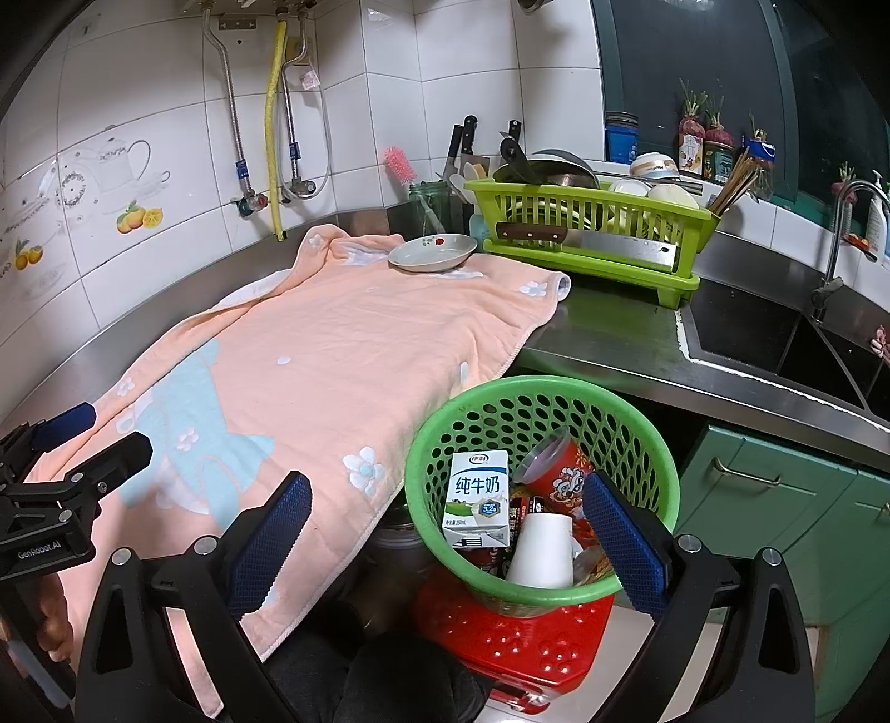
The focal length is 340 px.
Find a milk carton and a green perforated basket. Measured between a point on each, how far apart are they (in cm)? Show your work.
Milk carton: at (478, 492), depth ≈ 33.8 cm
Green perforated basket: at (634, 411), depth ≈ 34.7 cm
Gap across the image ≈ 19.9 cm
Depth gap = 34.7 − 33.8 = 0.9 cm
Straight-line distance = √(gap across the image² + depth gap²) = √(19.9² + 0.9²) = 19.9 cm
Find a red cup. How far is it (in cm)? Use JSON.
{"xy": [562, 473], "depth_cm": 35.1}
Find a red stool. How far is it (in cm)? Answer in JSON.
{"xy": [500, 628], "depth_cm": 38.1}
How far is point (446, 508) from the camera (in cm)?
32.5
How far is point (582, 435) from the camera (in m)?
0.413
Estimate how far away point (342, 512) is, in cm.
25.5
